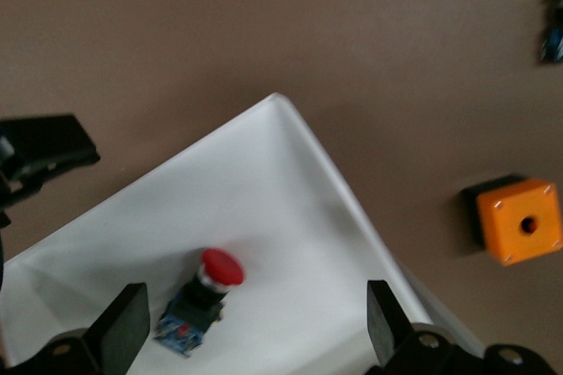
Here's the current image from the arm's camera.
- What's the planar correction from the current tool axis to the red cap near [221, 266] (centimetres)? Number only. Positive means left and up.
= +3.7, -4.8
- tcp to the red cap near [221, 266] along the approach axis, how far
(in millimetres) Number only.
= 132
